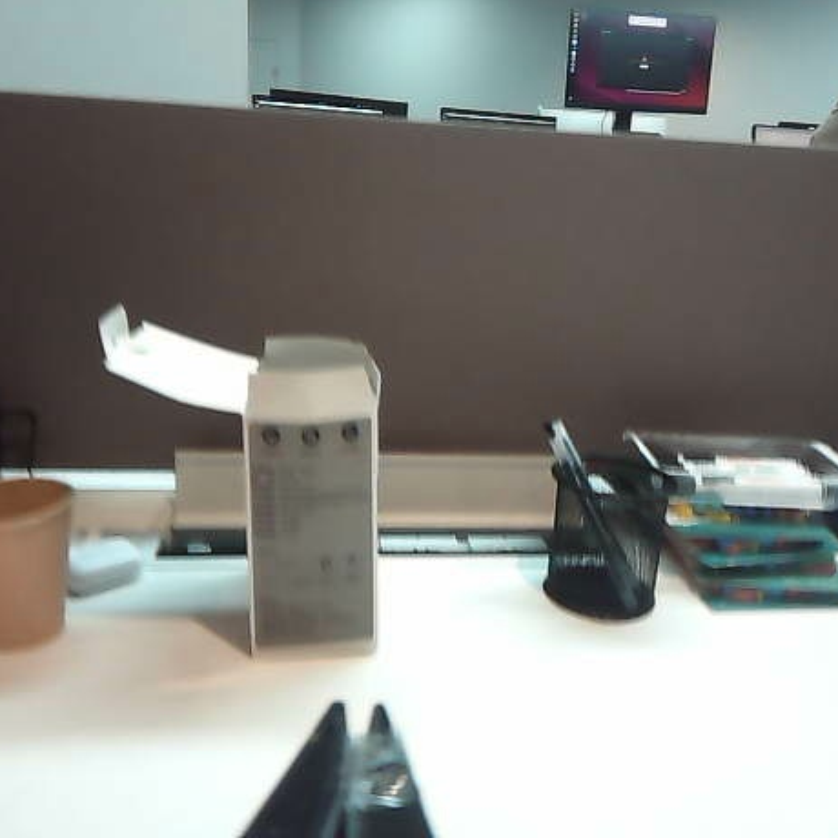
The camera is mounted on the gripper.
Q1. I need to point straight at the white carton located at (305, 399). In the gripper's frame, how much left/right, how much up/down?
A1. left: 7.0 centimeters; down: 14.9 centimeters

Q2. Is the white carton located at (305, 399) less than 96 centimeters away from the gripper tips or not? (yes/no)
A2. yes

